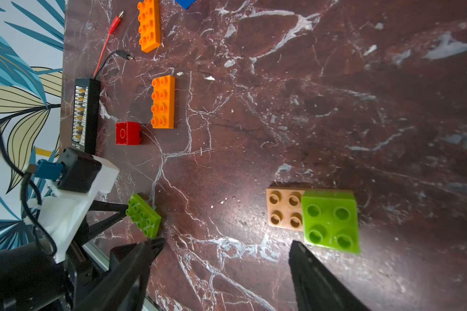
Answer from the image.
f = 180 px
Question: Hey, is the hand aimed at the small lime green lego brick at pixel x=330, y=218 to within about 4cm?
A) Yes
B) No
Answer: B) No

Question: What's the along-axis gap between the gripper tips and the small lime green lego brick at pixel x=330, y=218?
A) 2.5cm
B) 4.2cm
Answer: A) 2.5cm

